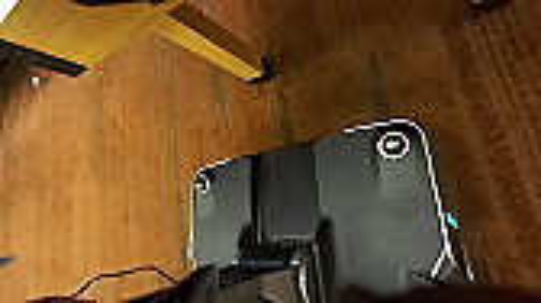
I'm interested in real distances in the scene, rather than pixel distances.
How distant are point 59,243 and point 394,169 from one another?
2.383 m

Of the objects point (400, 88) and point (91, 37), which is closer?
point (91, 37)

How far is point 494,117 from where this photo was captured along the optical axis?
71.2 centimetres

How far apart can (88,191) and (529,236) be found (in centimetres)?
215.7

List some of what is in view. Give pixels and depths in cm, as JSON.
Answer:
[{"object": "yellow leg", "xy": [214, 49], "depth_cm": 84.5}]

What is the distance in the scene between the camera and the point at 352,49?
93.2 centimetres

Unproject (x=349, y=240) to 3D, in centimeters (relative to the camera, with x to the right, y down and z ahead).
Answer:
(15.8, 17.6, 57.7)

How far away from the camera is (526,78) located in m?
0.685

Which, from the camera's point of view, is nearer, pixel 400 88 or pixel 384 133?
pixel 384 133

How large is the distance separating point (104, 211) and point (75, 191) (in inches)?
17.23

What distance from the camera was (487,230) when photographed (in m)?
0.697

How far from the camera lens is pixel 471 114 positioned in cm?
73.9

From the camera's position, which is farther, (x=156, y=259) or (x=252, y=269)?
(x=156, y=259)

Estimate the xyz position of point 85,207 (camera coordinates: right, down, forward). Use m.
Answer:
(-1.202, 0.370, 1.893)

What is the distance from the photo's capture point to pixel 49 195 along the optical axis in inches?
88.86

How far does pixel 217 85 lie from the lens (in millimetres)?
1271

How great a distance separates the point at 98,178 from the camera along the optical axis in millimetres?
1834

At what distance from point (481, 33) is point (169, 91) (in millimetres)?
1283
